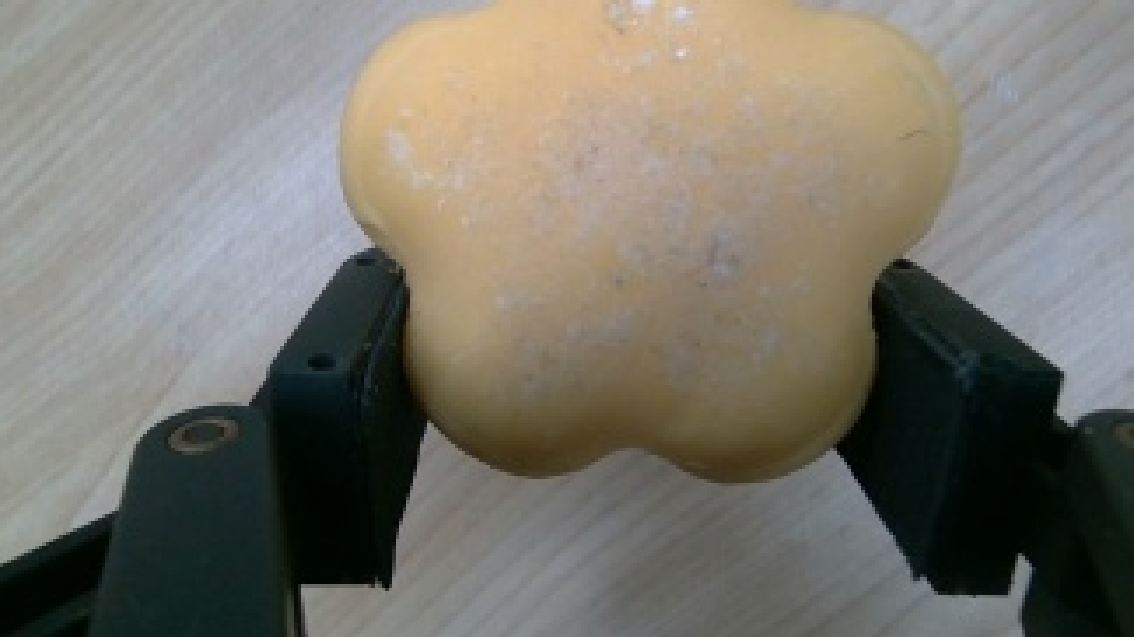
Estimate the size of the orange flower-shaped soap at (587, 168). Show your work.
True size ≈ 6.3 cm
Endpoints: (407, 29), (867, 385)
Apparent size = √((867 − 407)² + (385 − 29)²) = 582 px
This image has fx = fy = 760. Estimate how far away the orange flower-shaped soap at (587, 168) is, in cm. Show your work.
Depth = focal length × true size / apparent size = 760 × 6.3 / 582 = 8.2 cm
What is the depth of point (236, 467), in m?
0.065
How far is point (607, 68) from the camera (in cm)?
7.6
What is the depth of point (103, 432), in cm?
15.9
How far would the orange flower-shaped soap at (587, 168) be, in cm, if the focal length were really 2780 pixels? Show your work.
Depth = focal length × true size / apparent size = 2780 × 6.3 / 582 = 30.1 cm
